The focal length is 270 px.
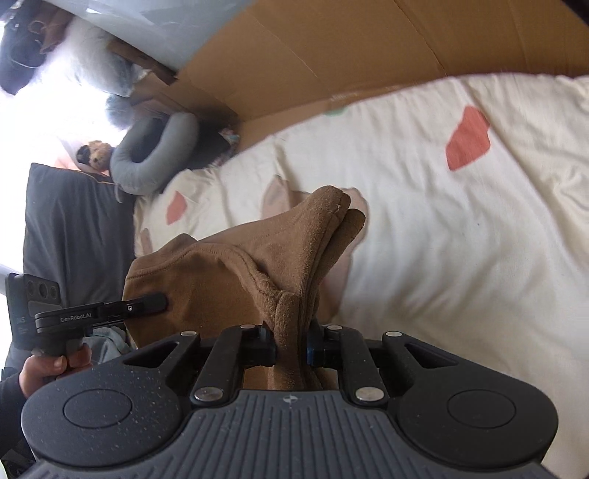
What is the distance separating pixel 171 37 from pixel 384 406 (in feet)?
2.156

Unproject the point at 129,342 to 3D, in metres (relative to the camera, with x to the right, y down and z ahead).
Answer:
(-0.434, 0.253, 0.613)

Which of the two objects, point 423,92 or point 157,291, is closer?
point 157,291

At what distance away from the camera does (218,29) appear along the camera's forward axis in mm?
370

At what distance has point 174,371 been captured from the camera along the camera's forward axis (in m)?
0.064

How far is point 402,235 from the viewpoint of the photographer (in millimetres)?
243

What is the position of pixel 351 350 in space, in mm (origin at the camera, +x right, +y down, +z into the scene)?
(18, 30, 76)

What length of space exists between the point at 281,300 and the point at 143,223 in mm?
717

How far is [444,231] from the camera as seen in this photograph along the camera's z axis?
0.702 ft

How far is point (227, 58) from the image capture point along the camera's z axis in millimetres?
416

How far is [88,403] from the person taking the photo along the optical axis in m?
0.042

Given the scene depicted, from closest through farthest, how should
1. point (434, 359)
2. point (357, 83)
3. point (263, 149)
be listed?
point (434, 359) → point (357, 83) → point (263, 149)

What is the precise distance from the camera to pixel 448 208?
0.217 m

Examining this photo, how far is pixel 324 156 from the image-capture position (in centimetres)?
35.8

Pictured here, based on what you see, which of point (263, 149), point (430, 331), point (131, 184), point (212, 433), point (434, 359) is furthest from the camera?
point (131, 184)

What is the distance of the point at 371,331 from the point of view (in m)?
0.231

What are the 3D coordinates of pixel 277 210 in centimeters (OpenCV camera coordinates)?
(-2.0, -5.3, 38.5)

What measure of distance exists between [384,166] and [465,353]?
0.686 feet

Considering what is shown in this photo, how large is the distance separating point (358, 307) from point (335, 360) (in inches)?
6.84

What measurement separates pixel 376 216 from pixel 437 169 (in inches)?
3.19

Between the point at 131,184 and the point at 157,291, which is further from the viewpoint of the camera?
the point at 131,184

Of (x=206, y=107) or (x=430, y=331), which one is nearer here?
(x=430, y=331)

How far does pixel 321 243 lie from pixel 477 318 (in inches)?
5.97
